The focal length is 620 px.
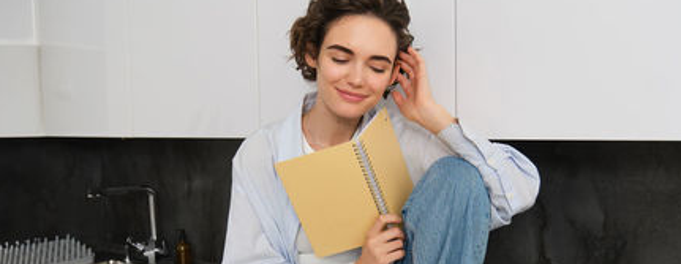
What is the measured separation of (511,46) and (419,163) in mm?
287

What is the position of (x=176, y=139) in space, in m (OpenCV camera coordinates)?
(-0.59, 0.03, 2.32)

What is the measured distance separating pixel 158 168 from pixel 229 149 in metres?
0.41

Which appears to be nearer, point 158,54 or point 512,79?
point 512,79

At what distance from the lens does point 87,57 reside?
192cm

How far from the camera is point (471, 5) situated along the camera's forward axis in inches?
43.5

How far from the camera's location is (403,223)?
1069mm

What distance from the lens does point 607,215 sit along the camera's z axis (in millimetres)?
1317

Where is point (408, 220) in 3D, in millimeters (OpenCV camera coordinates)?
(114, 147, 1027)

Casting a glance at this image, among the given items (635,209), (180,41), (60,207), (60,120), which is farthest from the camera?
(60,207)

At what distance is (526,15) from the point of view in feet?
3.40

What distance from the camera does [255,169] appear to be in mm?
1225

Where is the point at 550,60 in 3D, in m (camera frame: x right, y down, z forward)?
(0.35, -0.12, 1.01)

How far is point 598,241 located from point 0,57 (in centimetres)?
191

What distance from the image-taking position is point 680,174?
122 centimetres

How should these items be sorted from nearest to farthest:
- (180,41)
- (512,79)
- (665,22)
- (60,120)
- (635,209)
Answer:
(665,22) < (512,79) < (635,209) < (180,41) < (60,120)

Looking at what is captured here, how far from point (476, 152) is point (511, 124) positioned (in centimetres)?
8

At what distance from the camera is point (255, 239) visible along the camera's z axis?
47.5 inches

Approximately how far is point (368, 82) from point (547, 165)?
0.55 metres

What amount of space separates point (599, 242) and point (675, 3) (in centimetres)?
62

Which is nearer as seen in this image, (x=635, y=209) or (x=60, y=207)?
(x=635, y=209)

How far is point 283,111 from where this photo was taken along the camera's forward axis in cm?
141
